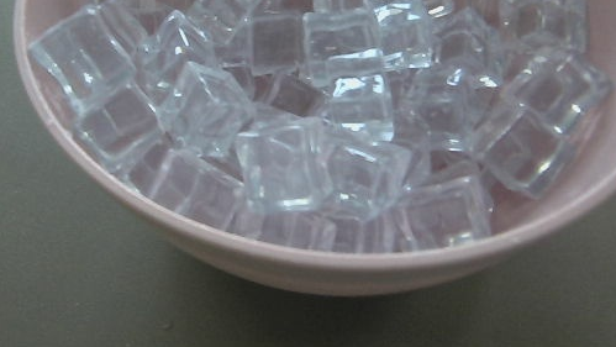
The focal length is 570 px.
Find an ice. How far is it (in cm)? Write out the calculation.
Pixel: (206, 109)
Edges: (173, 90), (238, 130)
Size in the image = sqrt((238 - 173)**2 + (130 - 90)**2) = 76 px
Physical size ~ 2.6 cm
Depth = focal length * physical size / size in the image = 570 * 2.6 / 76 = 19.5 cm
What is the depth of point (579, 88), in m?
0.180
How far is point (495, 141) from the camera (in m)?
0.184
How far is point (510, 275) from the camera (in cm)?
21.7
